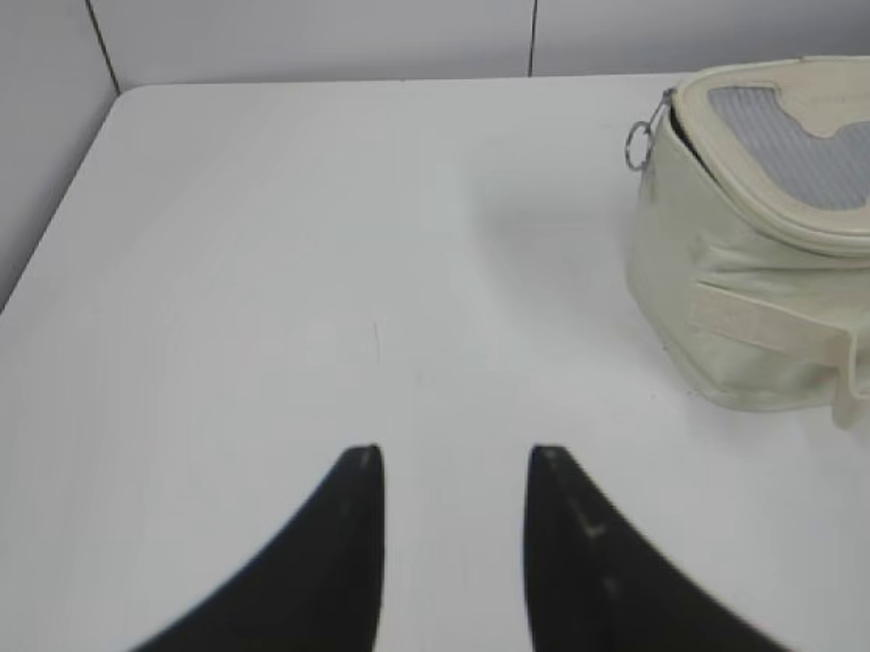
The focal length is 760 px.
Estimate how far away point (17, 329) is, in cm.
50.3
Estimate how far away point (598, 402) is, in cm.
45.1
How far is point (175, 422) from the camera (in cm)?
44.6
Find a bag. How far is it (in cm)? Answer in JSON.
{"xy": [783, 251], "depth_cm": 37.5}
